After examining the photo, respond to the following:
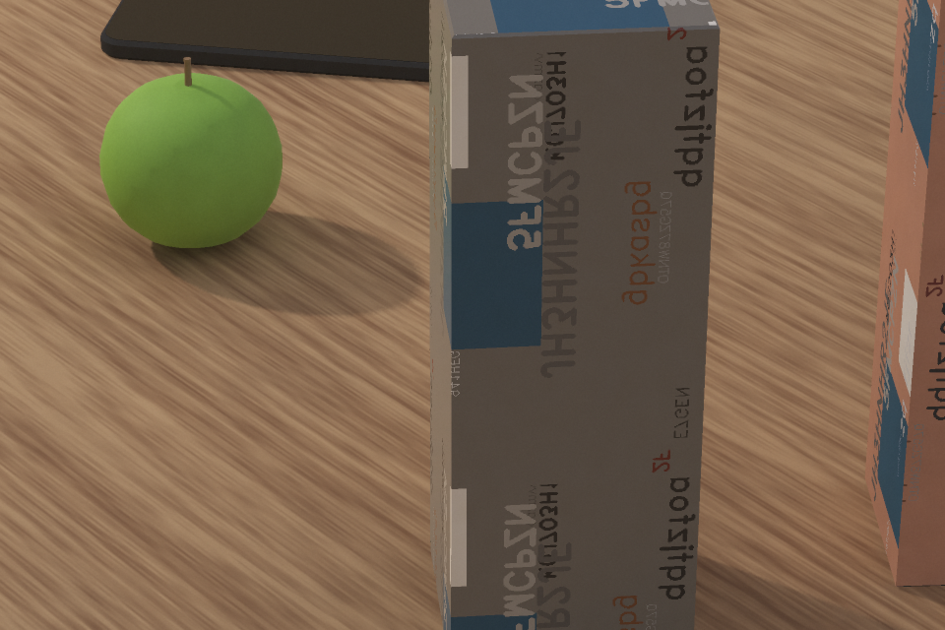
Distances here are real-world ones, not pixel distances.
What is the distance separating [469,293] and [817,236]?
32.6 centimetres

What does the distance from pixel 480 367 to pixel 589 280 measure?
0.039 metres

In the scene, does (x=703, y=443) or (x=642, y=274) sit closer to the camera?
(x=642, y=274)

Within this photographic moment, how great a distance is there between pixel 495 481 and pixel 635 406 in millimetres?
45

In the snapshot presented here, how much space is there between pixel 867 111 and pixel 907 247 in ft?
1.065

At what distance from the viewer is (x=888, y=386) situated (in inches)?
40.96

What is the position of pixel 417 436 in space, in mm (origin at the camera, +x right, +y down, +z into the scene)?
(-18, 39, 1111)

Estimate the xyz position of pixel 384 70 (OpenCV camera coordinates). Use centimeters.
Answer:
(-3.4, -9.6, 134.1)

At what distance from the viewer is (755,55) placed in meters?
1.365

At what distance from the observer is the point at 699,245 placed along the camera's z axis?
93.1 cm

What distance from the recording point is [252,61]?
1.348m

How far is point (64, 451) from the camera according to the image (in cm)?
110.2

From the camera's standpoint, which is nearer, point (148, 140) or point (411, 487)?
point (411, 487)

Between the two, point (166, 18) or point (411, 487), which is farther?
point (166, 18)

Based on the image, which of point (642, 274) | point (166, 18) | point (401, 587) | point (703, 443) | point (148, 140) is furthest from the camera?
point (166, 18)

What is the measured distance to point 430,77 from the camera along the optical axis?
968mm

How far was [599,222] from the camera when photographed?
924 mm

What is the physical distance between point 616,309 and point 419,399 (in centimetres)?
20.4

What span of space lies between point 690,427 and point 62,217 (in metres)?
0.359

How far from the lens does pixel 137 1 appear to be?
1388 mm

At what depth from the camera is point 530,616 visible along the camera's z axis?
0.985 m

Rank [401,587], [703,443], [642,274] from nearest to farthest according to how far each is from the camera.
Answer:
[642,274] → [401,587] → [703,443]

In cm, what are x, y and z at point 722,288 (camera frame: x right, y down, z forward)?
(8.7, -0.9, 119.8)
